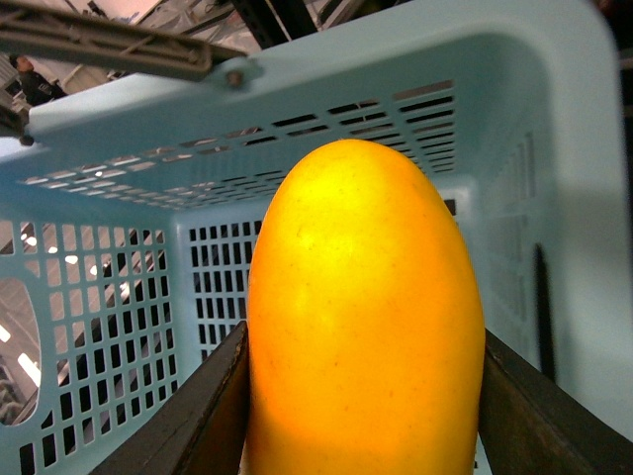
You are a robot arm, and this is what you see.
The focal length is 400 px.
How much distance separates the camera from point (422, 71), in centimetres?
about 14.2 cm
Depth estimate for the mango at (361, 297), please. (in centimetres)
about 7.1 cm
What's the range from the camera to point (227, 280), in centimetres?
about 39.4 cm
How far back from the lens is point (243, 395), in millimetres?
about 84 mm
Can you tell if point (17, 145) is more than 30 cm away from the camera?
no
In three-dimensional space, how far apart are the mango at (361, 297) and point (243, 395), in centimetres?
about 3.5 cm
